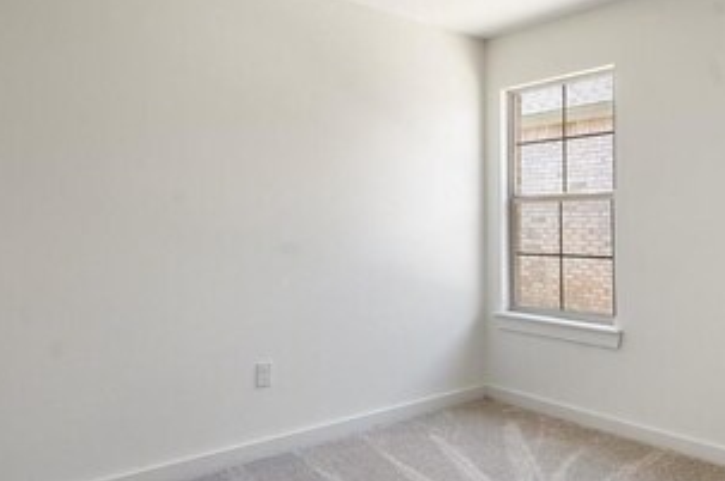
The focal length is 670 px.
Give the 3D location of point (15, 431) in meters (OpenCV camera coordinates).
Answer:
(-1.32, 0.75, 2.95)

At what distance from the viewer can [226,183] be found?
11.2 ft

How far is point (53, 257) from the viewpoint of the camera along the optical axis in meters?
3.02

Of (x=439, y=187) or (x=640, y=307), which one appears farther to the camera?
(x=439, y=187)

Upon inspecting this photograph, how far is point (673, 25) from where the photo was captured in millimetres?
3172

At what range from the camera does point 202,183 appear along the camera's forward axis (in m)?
3.35

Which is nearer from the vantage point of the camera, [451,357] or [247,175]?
[247,175]

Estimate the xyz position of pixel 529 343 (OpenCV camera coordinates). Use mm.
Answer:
(1062, 639, 4055)

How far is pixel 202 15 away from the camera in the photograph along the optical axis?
3310 millimetres

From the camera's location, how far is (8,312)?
9.61 ft

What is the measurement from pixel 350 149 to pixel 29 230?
1568mm

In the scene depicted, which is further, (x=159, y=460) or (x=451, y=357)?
(x=451, y=357)

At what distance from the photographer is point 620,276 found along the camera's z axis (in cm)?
352

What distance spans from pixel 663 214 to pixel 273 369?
2.17 meters

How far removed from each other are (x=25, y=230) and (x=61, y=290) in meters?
0.28

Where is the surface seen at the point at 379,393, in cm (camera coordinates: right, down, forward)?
(13, 88, 392)

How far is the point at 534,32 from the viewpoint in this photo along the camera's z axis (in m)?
3.98

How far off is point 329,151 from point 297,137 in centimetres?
20

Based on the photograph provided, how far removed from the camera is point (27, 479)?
297 cm

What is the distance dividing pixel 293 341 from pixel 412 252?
899mm

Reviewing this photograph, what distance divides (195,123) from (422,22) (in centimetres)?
155
